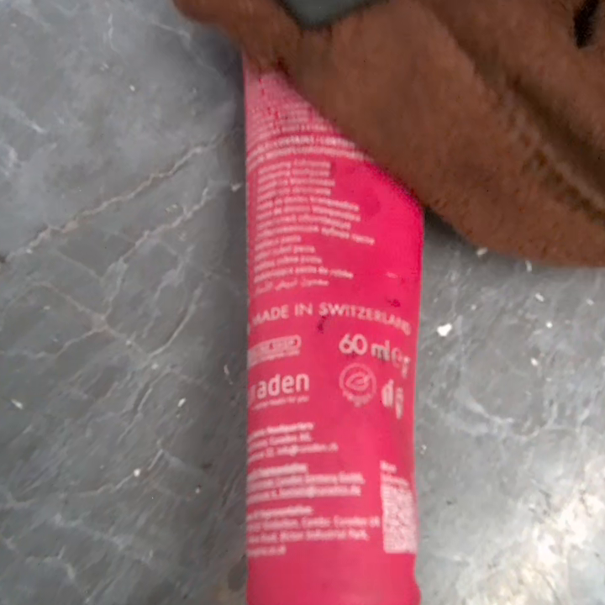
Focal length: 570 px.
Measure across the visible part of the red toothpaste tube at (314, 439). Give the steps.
Real size ≈ 2.8 cm
Edges: (248, 439), (412, 440)
Size in the image = √((412 - 248)² + (440 - 439)²) = 164 px
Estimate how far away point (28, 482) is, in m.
0.118
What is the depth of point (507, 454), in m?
0.130
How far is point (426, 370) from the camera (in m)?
0.132
